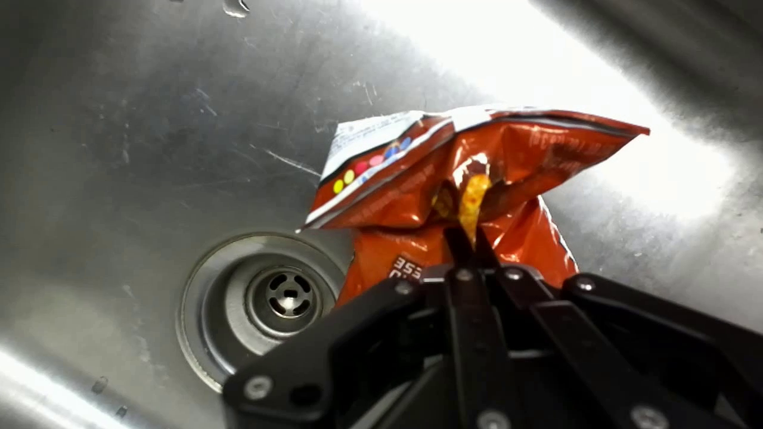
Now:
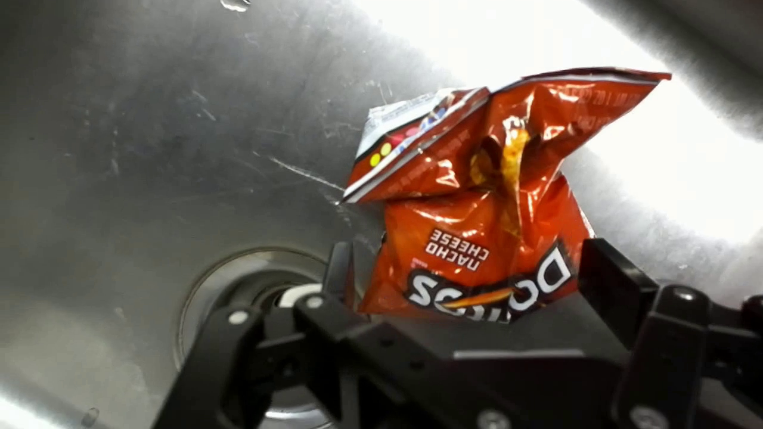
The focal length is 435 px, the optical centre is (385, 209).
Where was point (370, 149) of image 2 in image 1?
moved
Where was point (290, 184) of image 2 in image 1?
[284, 174]
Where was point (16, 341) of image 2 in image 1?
[34, 314]
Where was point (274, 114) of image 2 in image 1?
[270, 110]
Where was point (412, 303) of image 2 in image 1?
hidden
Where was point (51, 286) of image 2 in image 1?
[67, 264]
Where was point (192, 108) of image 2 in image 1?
[196, 104]
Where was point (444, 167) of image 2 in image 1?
moved
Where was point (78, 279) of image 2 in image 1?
[91, 258]
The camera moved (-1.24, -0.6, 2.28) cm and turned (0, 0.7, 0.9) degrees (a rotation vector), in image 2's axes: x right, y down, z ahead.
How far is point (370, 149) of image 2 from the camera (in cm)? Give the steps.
In image 1: it moved, so can't triangulate
Depth by eye ≈ 18.3 cm
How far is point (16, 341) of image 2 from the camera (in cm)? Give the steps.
In image 1: (34, 314)
Lens distortion: small
Corrected for the turn = (34, 314) rotated by (0, -0.7, -0.9) degrees = (27, 321)
Parallax in y = 321 − 341 = -20 px
Pixels from centre = 321 − 209 = 112 px
Depth = (focal length × move down − pixels from centre × move ahead) ÷ parallax = (435 × (-0.6) − 112 × 2.28) ÷ (-20) = (-261 − 255.36) ÷ (-20) = -516.36 ÷ (-20) = 25.8 cm
